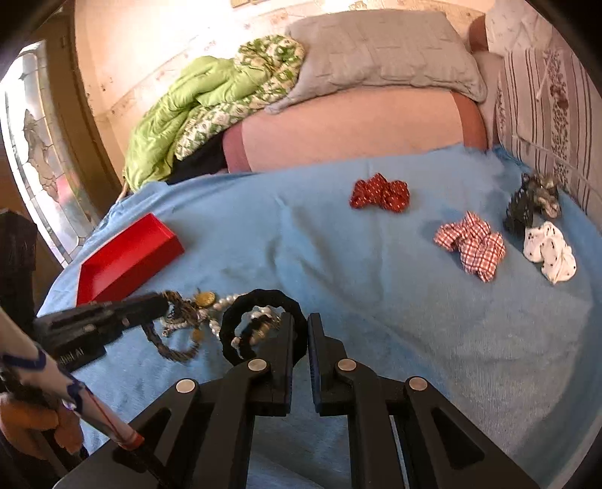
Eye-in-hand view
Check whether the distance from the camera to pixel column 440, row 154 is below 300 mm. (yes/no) no
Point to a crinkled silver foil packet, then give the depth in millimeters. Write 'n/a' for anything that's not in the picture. n/a
